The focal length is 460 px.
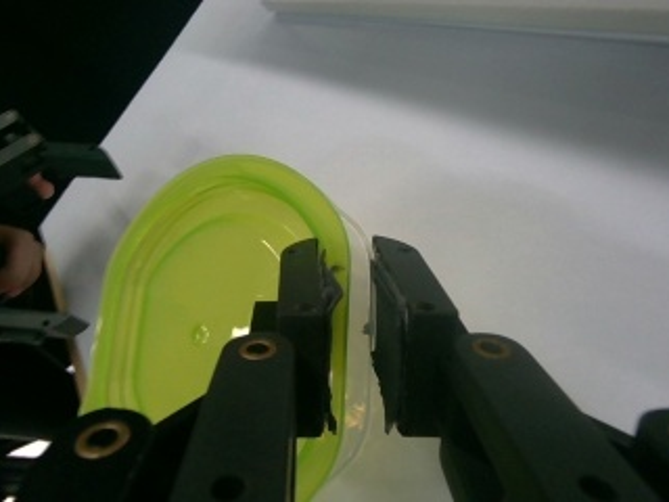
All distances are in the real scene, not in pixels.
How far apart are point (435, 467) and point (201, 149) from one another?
0.24 meters

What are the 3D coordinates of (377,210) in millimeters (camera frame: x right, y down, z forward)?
(18, -17, 192)

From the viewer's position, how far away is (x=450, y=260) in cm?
16.4

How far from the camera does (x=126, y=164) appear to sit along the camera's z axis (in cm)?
36.3

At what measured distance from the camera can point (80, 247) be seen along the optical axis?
0.35 m

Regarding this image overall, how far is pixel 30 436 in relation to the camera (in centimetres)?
41.5

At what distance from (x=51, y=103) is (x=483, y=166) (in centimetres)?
113.6

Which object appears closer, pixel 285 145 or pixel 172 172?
pixel 285 145

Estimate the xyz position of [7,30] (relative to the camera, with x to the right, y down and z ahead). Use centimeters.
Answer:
(-68.9, -46.5, 90.8)

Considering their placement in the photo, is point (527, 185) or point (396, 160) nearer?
point (527, 185)

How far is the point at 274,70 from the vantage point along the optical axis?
28.3cm

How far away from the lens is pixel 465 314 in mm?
153

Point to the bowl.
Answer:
(208, 304)

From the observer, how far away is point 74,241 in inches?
14.30

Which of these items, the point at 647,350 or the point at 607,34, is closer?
the point at 647,350

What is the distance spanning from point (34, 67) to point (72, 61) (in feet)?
0.26

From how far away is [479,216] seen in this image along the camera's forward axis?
16.4 centimetres

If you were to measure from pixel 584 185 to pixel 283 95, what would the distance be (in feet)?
0.58
